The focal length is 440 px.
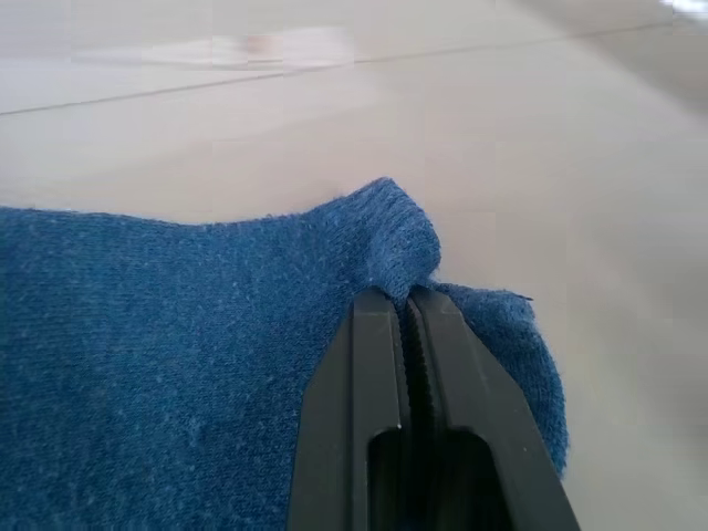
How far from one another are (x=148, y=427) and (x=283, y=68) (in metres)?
0.15

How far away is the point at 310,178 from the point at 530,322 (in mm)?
75

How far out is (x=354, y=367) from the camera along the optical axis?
0.07 meters

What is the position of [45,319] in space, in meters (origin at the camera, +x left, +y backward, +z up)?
(0.063, -0.089, -0.011)

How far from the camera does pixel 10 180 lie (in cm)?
9.8

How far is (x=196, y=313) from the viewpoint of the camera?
0.10 meters

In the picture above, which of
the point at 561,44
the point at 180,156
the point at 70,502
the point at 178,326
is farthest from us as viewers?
the point at 561,44

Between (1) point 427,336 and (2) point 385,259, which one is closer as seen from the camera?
(1) point 427,336

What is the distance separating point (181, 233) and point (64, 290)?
0.03 metres

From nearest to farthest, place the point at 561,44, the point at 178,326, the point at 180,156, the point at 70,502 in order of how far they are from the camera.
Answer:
the point at 70,502 → the point at 178,326 → the point at 180,156 → the point at 561,44

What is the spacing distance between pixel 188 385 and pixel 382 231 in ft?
0.18

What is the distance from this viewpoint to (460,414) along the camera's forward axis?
0.196 feet

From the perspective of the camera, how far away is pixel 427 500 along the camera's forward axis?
0.07 m

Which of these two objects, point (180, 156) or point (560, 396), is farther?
point (180, 156)

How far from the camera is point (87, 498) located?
0.07 m

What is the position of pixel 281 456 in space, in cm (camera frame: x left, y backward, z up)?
(1.4, -8.1, -3.5)

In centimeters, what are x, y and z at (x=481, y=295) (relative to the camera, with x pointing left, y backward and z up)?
(-2.8, -9.8, -0.7)

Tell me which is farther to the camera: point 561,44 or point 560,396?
point 561,44

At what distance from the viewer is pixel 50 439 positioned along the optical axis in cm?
7.8

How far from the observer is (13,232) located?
100 mm

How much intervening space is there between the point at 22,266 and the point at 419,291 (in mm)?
86

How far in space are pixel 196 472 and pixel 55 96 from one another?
0.12 m

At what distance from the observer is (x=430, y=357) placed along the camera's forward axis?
6.9 cm
